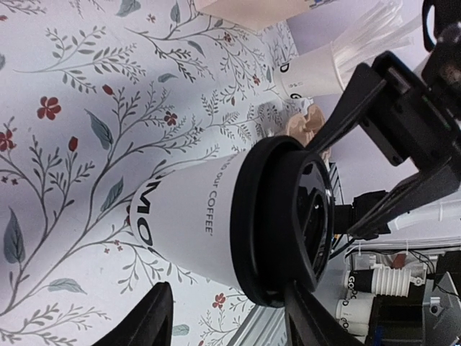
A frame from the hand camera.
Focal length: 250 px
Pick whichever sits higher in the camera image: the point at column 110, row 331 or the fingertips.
The fingertips are higher in the camera image.

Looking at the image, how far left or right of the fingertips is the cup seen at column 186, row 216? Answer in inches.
0.8 in left to line up with the cup seen at column 186, row 216.

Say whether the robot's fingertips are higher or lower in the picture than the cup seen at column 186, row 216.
The robot's fingertips are lower in the picture.

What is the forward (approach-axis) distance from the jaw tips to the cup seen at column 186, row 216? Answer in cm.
Looks like 3.1 cm.

